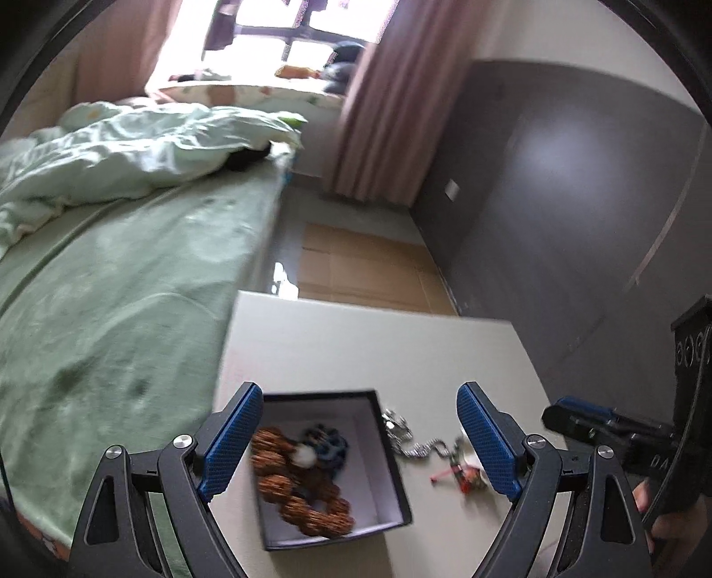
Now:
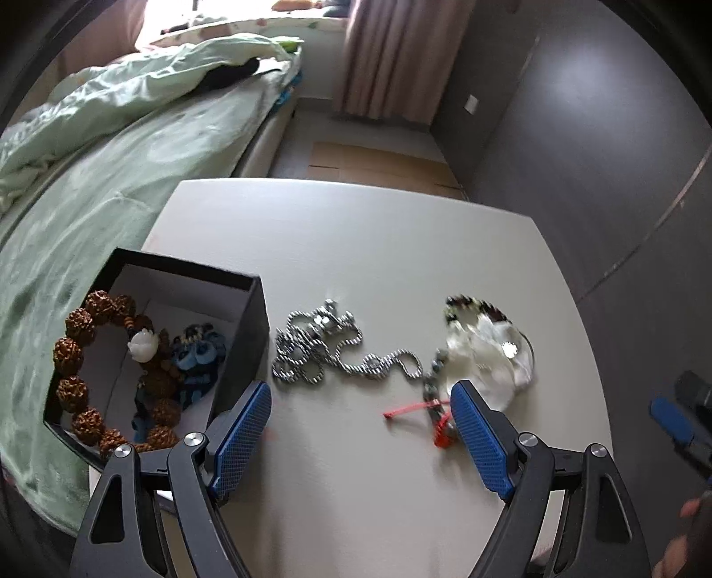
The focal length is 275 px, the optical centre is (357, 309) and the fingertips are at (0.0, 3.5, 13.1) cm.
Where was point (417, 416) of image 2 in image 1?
[448, 476]
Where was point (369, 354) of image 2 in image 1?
[417, 444]
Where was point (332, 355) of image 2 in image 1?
[397, 447]
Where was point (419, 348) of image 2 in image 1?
[445, 436]
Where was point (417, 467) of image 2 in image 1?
[452, 509]
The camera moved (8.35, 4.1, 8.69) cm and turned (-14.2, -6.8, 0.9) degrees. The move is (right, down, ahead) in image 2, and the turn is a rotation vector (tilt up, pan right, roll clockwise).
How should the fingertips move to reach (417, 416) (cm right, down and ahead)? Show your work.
Match in image 1: (448, 476)
Lens distortion: too large to triangulate
Depth by eye ≈ 15.8 cm
Right of the camera ≈ 3.7 cm
Down from the camera ≈ 6.6 cm
From the fingertips = (right, down, depth) - fingertips = (3.7, 6.6, 15.8) - (0.0, 3.5, 13.1) = (3.7, 3.1, 2.7) cm
Is that point where the fingertips would close? no
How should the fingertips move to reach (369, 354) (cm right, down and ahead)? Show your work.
Match in image 1: (417, 444)
Lens distortion: too large to triangulate
Depth by eye ≈ 17.4 cm
Right of the camera = (x - centre x) × depth / focal length = (369 - 357) × 17.4 / 275 = 0.8 cm
Down from the camera = (y - centre y) × depth / focal length = (354 - 309) × 17.4 / 275 = 2.8 cm
From the fingertips = (right, down, depth) - fingertips = (0.8, 2.8, 17.4) - (0.0, 3.5, 13.1) = (0.8, -0.7, 4.3) cm
Is that point where the fingertips would close? no
